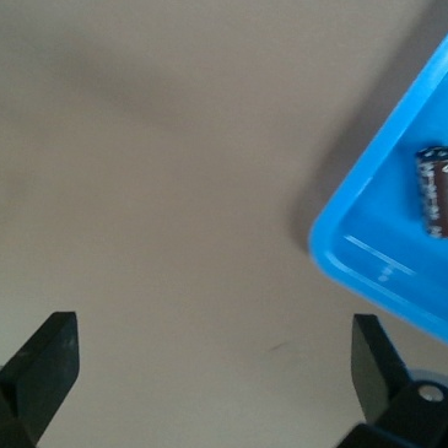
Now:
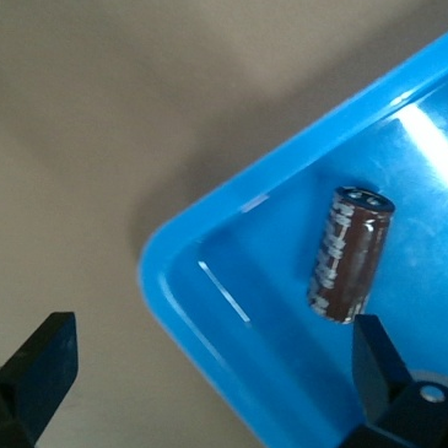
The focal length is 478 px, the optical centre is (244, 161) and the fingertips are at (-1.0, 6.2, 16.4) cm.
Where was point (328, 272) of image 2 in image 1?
[431, 209]
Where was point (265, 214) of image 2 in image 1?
[375, 188]
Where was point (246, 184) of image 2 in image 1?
[357, 175]
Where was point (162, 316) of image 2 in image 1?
[339, 277]
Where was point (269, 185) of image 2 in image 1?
[372, 170]
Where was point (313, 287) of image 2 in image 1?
[426, 222]
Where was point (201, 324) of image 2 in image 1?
[364, 273]
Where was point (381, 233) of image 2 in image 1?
out of view
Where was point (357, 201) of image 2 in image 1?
[432, 157]
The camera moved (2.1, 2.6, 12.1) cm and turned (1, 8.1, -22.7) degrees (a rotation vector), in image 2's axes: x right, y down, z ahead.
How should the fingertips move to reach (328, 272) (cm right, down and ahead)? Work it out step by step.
Same point in image 1: (431, 209)
Lens distortion: small
With the camera's turn undone = (431, 209) rotated by (-1, -8.1, 22.7) degrees = (326, 268)
Disparity in y = 268 - 272 = -4 px, too small to triangulate
Depth by eye ≈ 22.6 cm
Right of the camera = (x - centre x) * depth / focal length = (328 - 244) * 22.6 / 478 = 4.0 cm
Down from the camera = (y - centre y) * depth / focal length = (272 - 161) * 22.6 / 478 = 5.2 cm
From the fingertips = (right, down, depth) - fingertips = (4.0, 5.2, 22.6) - (-1.0, 6.2, 16.4) = (5.0, -1.0, 6.2) cm
Between the fingers? no
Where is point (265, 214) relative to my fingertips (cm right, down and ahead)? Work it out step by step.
Same point in image 1: (375, 188)
Lens distortion: small
With the camera's turn undone = (375, 188) rotated by (-1, -8.1, 22.7) degrees = (285, 230)
Disparity in x = 285 - 265 = 20 px
Pixels from centre = 285 - 244 = 41 px
Depth = (focal length * move right - pixels from centre * move ahead) / disparity = (478 * 2.1 - 41 * 12.1) / 20 = (1003.8 - 496.1) / 20 = 507.7 / 20 = 25.4 cm
Right of the camera = (x - centre x) * depth / focal length = (265 - 244) * 25.4 / 478 = 1.1 cm
Down from the camera = (y - centre y) * depth / focal length = (214 - 161) * 25.4 / 478 = 2.8 cm
From the fingertips = (right, down, depth) - fingertips = (1.1, 2.8, 25.4) - (-1.0, 6.2, 16.4) = (2.1, -3.4, 9.0) cm
Between the fingers? no
